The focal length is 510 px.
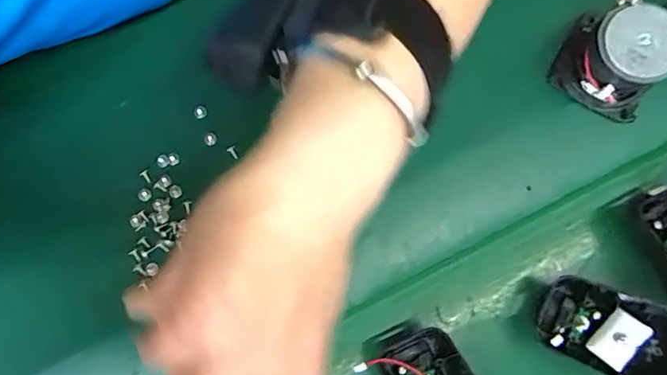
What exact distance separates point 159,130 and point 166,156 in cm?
1.8

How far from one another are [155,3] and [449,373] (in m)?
0.27

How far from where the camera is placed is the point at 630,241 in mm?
334

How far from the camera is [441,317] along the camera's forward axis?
30.9 cm

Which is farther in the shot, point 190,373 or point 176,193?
point 176,193

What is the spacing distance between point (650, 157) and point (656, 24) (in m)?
0.08

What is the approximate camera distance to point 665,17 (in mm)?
305

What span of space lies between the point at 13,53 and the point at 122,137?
73mm

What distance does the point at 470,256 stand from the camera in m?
0.31

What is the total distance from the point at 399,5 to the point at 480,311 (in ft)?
0.62

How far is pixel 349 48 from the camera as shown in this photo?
19.6 centimetres

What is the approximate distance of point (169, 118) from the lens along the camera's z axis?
0.993 feet

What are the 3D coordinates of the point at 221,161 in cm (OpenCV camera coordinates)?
(-6.8, -1.6, 29.8)

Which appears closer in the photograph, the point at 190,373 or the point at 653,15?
the point at 190,373

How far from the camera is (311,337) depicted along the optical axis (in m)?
0.20

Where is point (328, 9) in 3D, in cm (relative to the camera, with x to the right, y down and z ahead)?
(-0.4, -6.8, 20.4)

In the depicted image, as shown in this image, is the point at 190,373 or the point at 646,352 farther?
the point at 646,352

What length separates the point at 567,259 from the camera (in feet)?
1.07

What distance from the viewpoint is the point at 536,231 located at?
12.72 inches

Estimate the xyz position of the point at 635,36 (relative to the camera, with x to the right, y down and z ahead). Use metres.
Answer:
(0.154, -0.078, 0.303)
